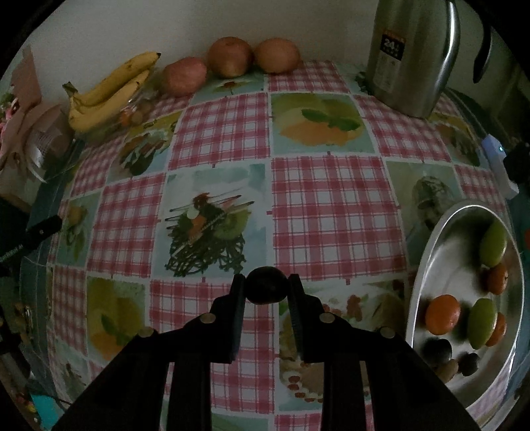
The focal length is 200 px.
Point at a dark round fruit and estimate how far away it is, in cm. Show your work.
Position in the image: (265, 283)
Edges: (266, 266), (266, 303)
Span in pixels = 303 - 266 = 37 px
Physical span ≈ 2.2 cm
Distance = focal length · physical span / span in pixels = 200 · 2.2 / 37 = 11.9 cm
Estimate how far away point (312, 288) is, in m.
0.158
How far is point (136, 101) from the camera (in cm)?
22.8
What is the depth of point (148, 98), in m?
0.248
